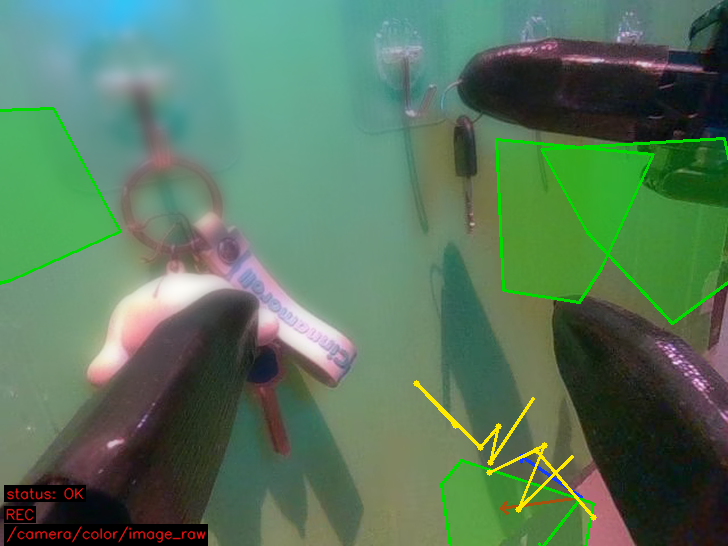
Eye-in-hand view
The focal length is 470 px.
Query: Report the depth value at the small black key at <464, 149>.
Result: 18.6 centimeters.
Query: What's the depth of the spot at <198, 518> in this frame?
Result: I'd say 7.4 centimeters.
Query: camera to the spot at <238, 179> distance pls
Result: Maybe 14.3 centimeters.
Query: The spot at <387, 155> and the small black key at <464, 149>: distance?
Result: Looks like 3.4 centimeters.
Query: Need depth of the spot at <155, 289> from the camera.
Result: 12.4 centimeters, roughly.
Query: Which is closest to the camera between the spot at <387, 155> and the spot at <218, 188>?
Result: The nearer one is the spot at <218, 188>.
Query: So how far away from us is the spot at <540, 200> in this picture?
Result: The depth is 23.9 centimeters.
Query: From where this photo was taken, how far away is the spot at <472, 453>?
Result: Roughly 24.9 centimeters from the viewpoint.
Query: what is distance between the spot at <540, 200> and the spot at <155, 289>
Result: ~19.1 centimeters
